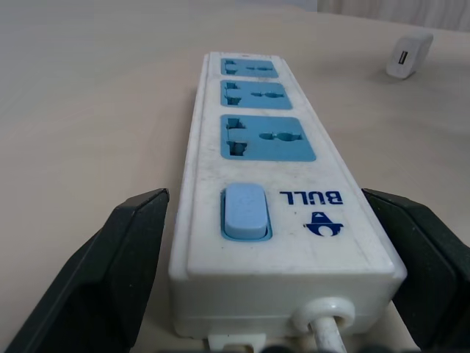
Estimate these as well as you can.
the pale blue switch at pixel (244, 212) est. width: 1.1 cm
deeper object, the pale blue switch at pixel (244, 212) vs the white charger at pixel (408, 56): The white charger
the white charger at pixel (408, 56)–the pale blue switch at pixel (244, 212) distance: 26.9 cm
